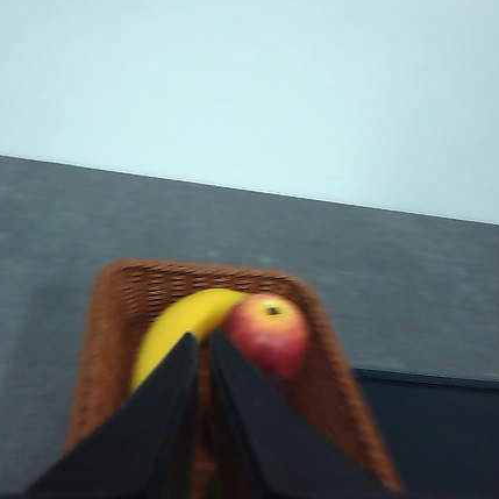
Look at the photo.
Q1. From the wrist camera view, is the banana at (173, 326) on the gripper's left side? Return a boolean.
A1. True

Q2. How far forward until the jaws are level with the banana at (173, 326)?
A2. 25.7 centimetres

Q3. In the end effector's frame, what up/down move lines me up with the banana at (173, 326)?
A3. Down 15.4 centimetres

